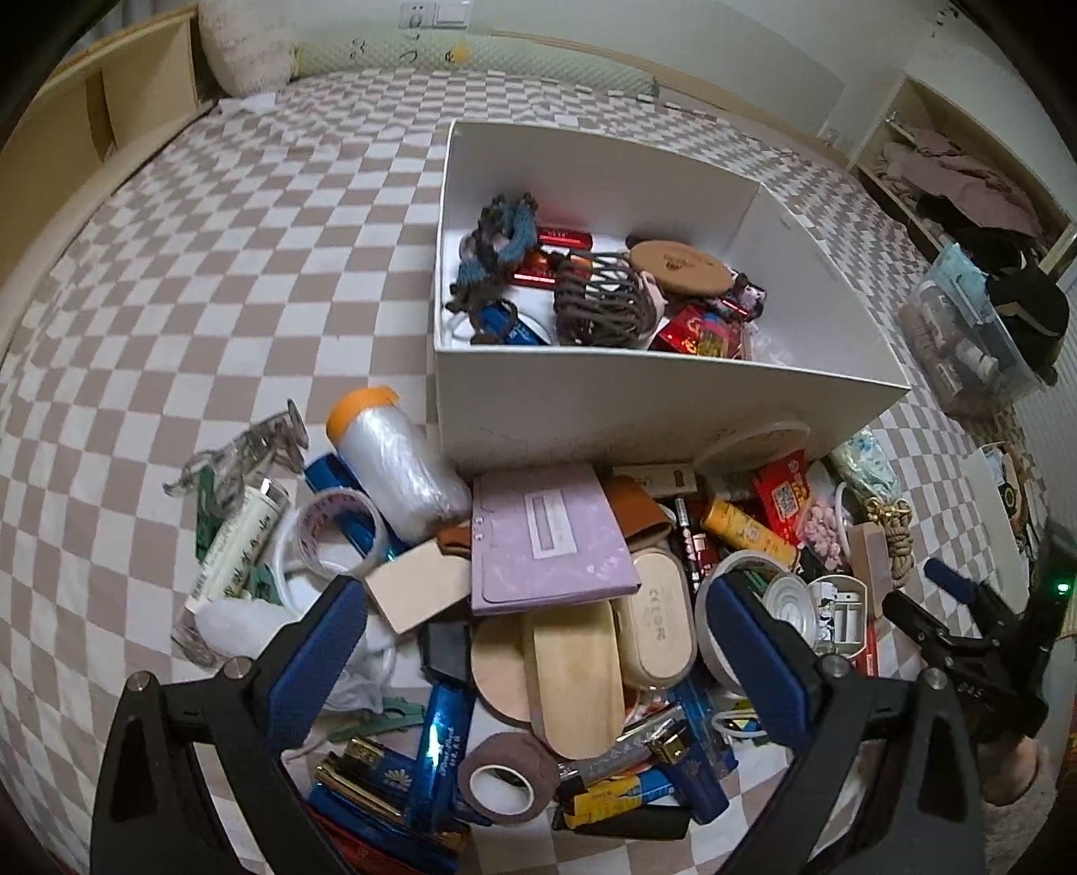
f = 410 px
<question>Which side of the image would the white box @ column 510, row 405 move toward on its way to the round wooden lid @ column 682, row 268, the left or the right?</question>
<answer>Right</answer>
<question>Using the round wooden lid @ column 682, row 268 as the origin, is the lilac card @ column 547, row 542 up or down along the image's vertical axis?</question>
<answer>Down</answer>
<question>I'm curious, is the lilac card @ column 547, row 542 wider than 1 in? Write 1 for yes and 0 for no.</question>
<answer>1</answer>
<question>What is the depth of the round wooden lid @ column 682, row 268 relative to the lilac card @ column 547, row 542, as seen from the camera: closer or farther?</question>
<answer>Farther</answer>
